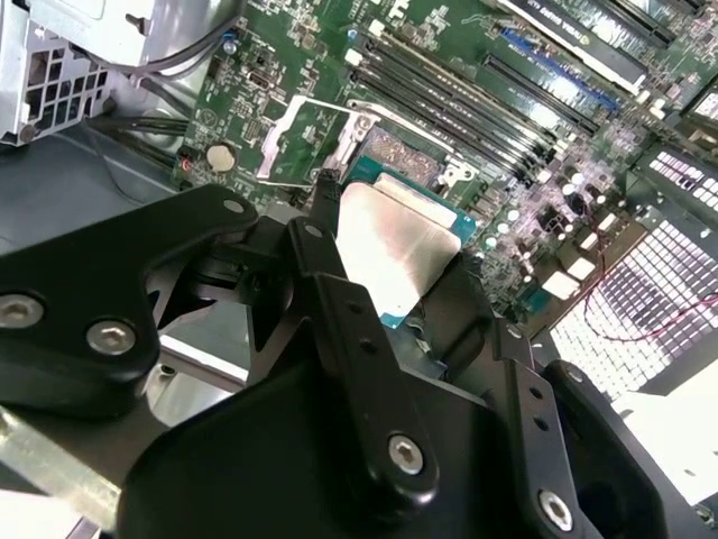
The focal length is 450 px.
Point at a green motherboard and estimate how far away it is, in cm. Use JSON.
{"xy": [512, 96], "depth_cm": 29.1}
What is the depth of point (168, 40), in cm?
28.8
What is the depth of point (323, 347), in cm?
7.8
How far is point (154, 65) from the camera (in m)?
0.236
